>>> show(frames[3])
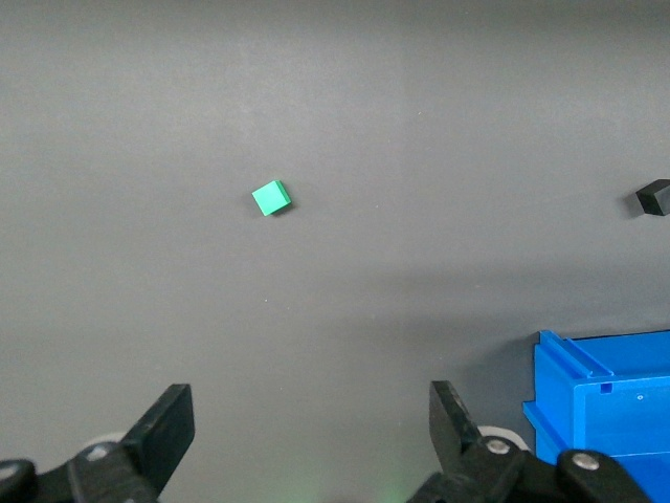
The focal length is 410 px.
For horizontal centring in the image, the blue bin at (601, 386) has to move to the left.
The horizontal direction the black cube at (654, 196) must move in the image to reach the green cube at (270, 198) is left.
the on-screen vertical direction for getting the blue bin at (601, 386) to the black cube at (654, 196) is up
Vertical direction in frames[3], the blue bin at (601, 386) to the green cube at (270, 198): up.
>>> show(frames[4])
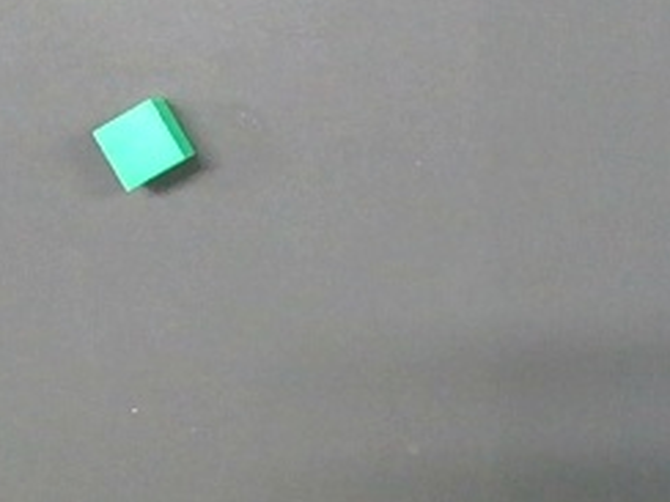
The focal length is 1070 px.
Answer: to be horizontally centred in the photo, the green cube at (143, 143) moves right.
